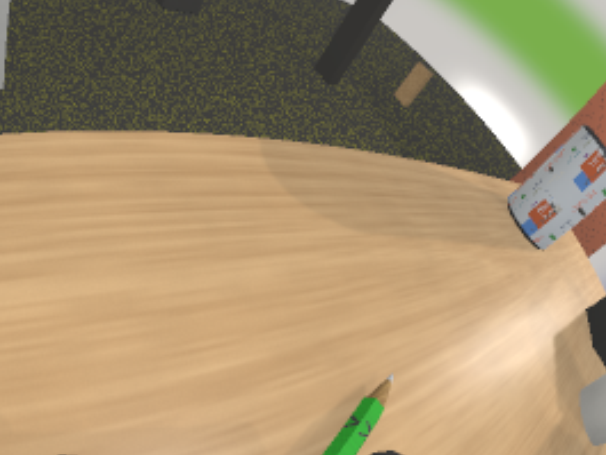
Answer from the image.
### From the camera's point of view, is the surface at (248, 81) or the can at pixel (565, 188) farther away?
surface at (248, 81)

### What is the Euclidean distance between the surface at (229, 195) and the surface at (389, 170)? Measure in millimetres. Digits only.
138

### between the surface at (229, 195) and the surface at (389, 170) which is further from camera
surface at (389, 170)

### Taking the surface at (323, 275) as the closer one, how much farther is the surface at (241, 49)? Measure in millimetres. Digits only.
1903

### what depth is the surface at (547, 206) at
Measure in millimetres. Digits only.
345

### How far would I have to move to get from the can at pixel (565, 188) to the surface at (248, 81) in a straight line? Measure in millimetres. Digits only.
1708

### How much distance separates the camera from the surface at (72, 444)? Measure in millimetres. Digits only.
78

